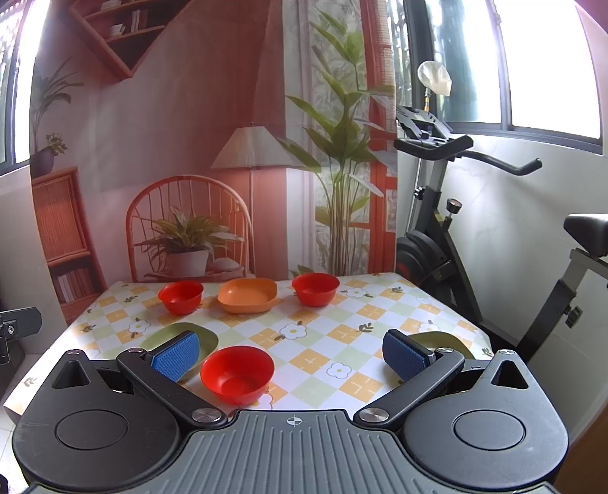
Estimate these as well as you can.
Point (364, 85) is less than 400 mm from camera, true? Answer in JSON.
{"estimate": false}
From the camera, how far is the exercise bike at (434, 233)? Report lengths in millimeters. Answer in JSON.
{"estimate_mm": 909}
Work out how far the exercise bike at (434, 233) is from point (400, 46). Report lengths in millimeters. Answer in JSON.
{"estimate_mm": 1172}
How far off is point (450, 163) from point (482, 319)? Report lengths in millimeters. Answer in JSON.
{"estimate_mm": 732}
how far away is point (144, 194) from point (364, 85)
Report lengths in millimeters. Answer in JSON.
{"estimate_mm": 774}
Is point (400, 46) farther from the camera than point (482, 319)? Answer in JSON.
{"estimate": true}
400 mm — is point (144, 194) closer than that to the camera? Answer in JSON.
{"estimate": false}
